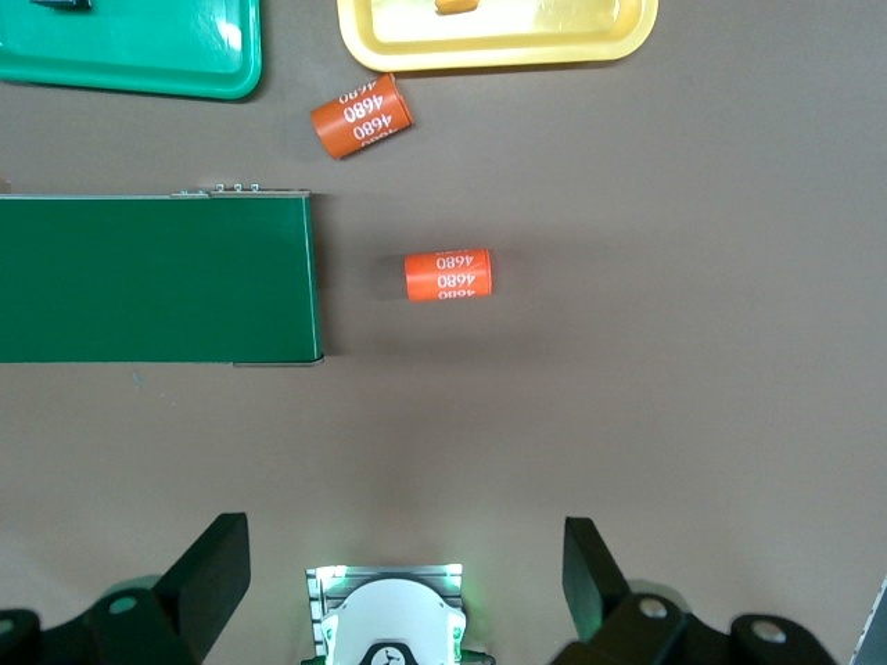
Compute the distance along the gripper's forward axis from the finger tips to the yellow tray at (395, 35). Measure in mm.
336
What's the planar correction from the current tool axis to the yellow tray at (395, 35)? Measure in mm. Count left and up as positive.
[31, 284]
